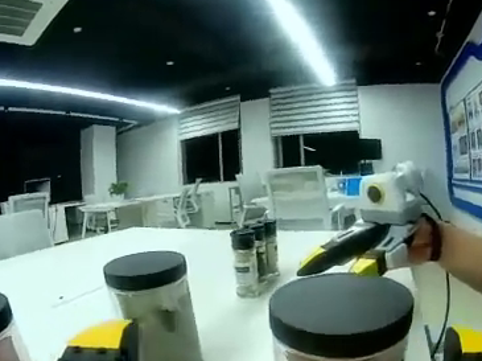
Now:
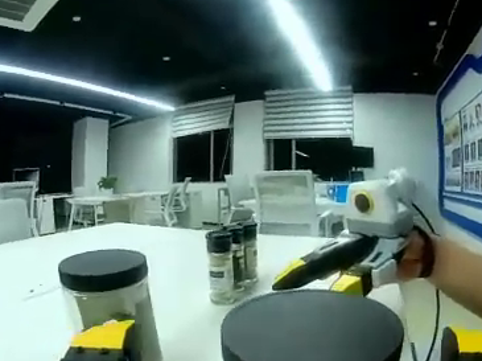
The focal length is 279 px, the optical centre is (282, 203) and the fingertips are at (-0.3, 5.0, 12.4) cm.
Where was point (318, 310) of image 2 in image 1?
[343, 286]
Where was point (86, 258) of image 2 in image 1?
[130, 260]
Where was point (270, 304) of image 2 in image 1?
[304, 284]
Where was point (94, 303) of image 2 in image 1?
[137, 301]
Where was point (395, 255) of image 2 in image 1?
[405, 240]
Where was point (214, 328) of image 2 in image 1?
[243, 319]
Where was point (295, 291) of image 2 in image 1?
[318, 276]
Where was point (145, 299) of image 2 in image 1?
[186, 295]
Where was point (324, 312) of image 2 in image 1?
[348, 288]
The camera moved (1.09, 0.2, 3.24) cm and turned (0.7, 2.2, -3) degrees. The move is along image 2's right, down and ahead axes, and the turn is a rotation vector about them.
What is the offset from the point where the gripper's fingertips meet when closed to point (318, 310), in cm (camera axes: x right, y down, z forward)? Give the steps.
In image 1: (343, 286)
Lens distortion: small
Corrected for the turn = (343, 286) rotated by (-0.7, -2.2, 3) degrees = (328, 292)
Shift in y = 292 − 310 = -18 px
Pixels from centre = 292 − 203 = 89 px
Depth = (focal length × move down − pixels from centre × move ahead) ÷ shift = (279 × 0.2 − 89 × 3.24) ÷ (-18) = (55.8 − 288.36) ÷ (-18) = -232.56 ÷ (-18) = 12.9 cm
Right of the camera ≈ 1.8 cm
Down from the camera ≈ 5.2 cm
Offset = (right, down, depth) − fingertips = (1.8, 5.2, 12.9) − (-0.3, 5.0, 12.4) = (2.1, 0.2, 0.5) cm
If I closed now, would that point be between the fingertips? maybe
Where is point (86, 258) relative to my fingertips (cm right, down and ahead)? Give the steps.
In image 1: (130, 260)
Lens distortion: too large to triangulate
Depth by eye ≈ 19.9 cm
Right of the camera ≈ -17.4 cm
Down from the camera ≈ 4.8 cm
Offset = (right, down, depth) − fingertips = (-17.4, 4.8, 19.9) − (-0.3, 5.0, 12.4) = (-17.1, -0.2, 7.5) cm
If I closed now, would that point be between the fingertips? no
